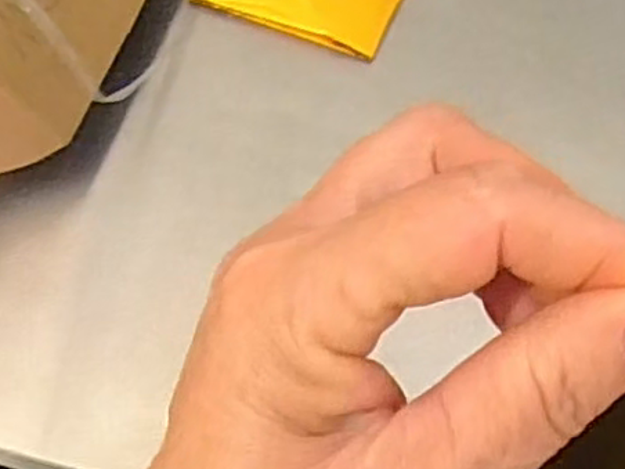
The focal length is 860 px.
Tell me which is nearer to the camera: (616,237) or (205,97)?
(616,237)

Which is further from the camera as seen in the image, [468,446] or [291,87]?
[291,87]

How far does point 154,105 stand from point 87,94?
0.06 m

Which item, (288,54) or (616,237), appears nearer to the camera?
(616,237)

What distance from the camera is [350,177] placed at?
174 millimetres

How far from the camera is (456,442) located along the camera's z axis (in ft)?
0.49

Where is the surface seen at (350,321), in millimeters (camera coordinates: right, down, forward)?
(7, 15, 149)

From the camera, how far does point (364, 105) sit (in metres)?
0.40

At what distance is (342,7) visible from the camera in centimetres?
42.3

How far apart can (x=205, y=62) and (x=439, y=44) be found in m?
0.12

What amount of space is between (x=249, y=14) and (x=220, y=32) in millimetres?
17

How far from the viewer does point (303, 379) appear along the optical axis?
0.15 m

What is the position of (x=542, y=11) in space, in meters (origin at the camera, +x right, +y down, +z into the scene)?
(0.117, -0.113, 0.431)

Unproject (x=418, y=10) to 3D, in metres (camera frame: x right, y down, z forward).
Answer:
(0.054, -0.113, 0.428)

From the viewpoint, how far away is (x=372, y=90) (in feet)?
1.32

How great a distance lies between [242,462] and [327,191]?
5.7cm

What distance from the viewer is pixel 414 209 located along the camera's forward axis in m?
0.15

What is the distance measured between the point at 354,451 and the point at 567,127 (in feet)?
0.95

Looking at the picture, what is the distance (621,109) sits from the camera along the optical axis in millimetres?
405

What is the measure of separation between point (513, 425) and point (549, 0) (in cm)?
33.6

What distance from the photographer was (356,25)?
0.42 m
